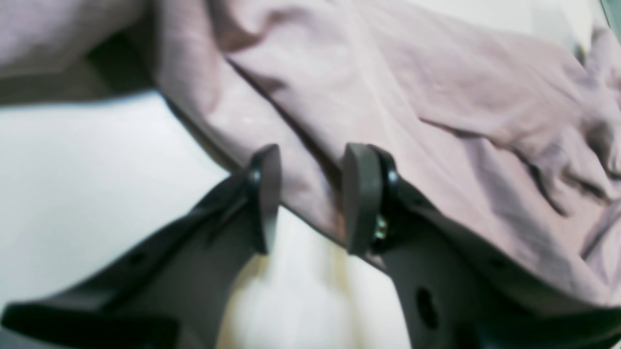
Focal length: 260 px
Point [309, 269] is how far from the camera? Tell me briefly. The estimated depth of point [309, 269] from the camera is 5.1 in.
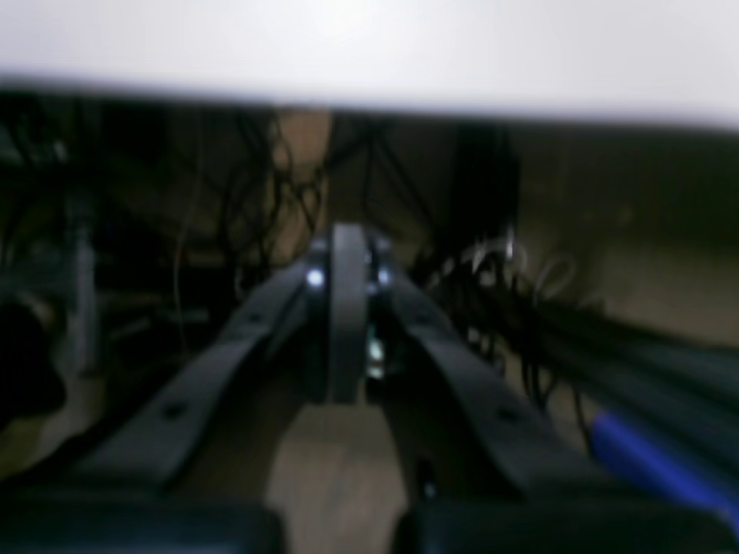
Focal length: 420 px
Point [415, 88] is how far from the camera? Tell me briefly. The estimated depth of point [415, 88] from the camera is 5.6 in.
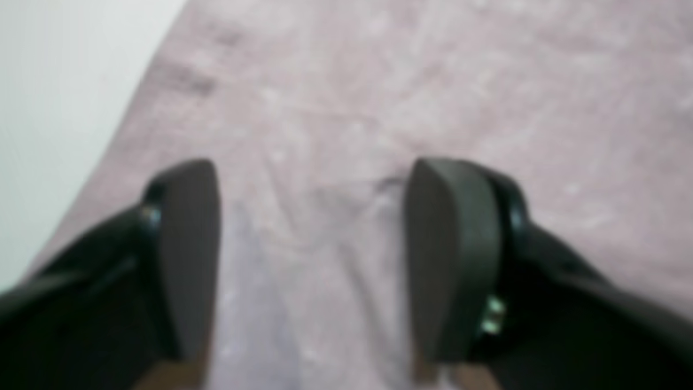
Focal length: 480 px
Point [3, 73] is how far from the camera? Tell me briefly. The estimated depth of point [3, 73] from the camera is 5.6 in.
